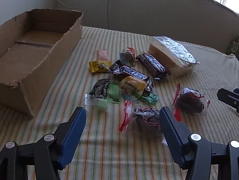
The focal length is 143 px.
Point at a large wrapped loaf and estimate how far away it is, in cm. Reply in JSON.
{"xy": [172, 56], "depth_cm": 27.9}
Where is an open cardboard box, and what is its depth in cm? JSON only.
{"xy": [16, 54], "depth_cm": 23.8}
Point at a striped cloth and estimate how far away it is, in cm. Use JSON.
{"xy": [126, 173], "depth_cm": 12.8}
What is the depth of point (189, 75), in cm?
30.4
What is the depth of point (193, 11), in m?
0.689
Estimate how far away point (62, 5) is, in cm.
65.7
